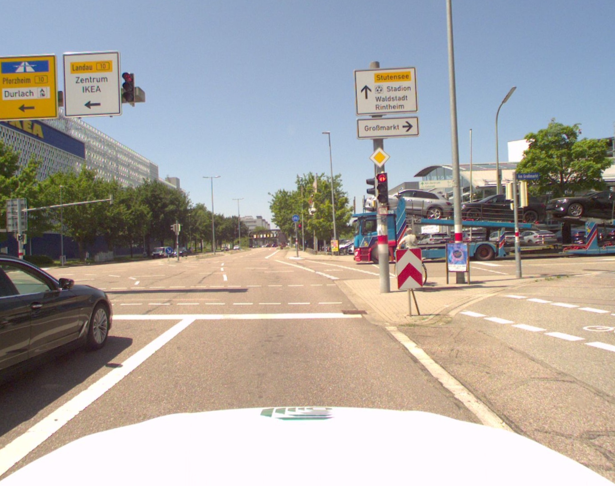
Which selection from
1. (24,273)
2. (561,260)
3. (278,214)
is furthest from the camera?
(278,214)

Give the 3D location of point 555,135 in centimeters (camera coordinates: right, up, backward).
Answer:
(1452, 624, -2663)

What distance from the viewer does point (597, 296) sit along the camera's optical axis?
1062cm

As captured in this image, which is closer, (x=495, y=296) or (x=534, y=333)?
(x=534, y=333)

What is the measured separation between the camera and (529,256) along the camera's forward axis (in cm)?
2636

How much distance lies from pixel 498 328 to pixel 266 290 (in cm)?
756

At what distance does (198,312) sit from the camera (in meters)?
9.44

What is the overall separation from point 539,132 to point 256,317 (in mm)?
25721

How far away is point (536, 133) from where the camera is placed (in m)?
27.7

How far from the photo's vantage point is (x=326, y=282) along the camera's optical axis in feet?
50.1

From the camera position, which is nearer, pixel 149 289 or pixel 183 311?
pixel 183 311

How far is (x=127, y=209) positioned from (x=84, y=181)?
1180 centimetres

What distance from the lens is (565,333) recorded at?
22.6 ft

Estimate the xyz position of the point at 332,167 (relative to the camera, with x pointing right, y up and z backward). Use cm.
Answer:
(195, 617, -3662)

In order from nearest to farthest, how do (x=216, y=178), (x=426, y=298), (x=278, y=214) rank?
(x=426, y=298), (x=216, y=178), (x=278, y=214)

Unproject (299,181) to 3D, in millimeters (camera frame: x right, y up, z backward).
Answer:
(-1510, 9765, -71108)

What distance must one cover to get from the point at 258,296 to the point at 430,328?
18.7ft

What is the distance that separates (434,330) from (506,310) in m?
2.69

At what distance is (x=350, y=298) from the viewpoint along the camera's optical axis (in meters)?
11.4

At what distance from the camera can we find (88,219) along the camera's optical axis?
60.1 metres

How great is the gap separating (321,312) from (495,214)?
18112mm

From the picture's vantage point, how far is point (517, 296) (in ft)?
35.4
